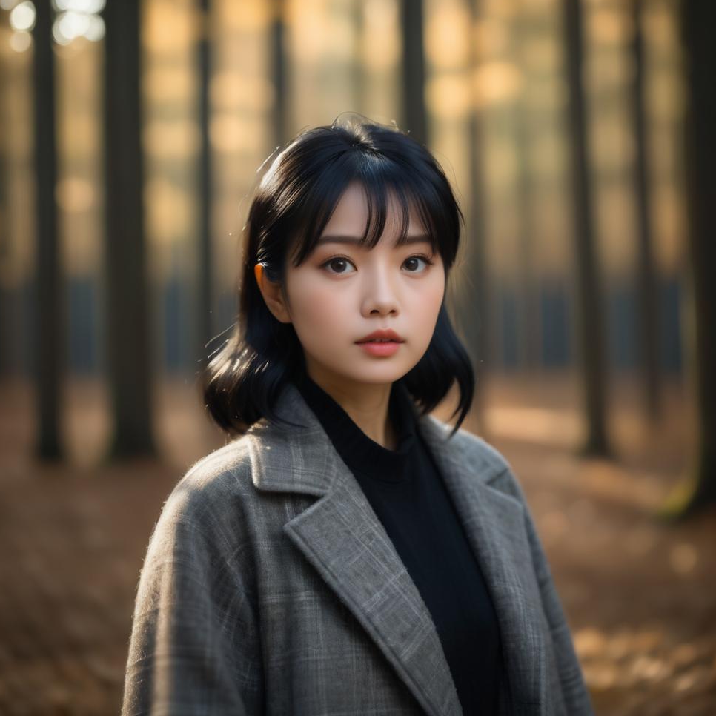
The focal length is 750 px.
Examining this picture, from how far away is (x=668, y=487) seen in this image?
334 inches

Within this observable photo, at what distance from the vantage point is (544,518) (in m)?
7.73

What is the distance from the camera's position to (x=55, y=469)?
9.09 m

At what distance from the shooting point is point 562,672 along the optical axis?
193 cm

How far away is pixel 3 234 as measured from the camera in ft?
54.3

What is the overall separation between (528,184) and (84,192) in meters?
13.0

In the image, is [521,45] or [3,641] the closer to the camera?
[3,641]

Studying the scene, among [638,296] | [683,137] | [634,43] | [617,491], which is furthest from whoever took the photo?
[638,296]

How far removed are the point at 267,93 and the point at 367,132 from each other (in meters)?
12.2

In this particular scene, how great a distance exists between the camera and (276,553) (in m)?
1.50

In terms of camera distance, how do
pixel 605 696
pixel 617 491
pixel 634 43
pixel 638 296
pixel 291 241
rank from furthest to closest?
pixel 638 296 > pixel 634 43 > pixel 617 491 > pixel 605 696 > pixel 291 241

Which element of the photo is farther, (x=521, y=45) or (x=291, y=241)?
(x=521, y=45)

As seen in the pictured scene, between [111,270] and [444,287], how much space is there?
7.73 m

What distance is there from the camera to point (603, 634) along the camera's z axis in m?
5.05

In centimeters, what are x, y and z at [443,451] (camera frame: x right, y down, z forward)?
(22, 24, 194)

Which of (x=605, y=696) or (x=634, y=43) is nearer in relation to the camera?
(x=605, y=696)

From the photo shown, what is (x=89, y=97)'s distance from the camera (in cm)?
1775

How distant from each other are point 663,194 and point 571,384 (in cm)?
649

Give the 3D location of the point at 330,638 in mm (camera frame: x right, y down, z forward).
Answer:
(-54, 548, 1463)

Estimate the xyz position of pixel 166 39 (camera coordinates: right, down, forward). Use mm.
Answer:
(-3380, -5616, 13273)

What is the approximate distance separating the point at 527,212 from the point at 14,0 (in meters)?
13.7

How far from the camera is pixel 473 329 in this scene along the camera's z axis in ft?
42.3

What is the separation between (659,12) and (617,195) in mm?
7832
